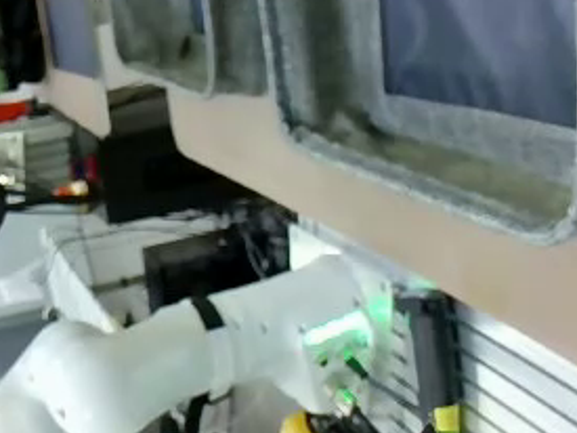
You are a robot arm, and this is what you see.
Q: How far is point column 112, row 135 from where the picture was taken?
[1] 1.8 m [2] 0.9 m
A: [1] 1.8 m
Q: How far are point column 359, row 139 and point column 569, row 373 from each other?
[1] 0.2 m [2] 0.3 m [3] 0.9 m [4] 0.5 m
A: [2] 0.3 m
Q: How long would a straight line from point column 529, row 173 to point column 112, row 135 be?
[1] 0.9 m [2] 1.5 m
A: [2] 1.5 m
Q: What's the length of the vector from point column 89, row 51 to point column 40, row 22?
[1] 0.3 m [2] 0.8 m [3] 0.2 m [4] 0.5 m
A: [4] 0.5 m
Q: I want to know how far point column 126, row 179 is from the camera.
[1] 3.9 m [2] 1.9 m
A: [2] 1.9 m
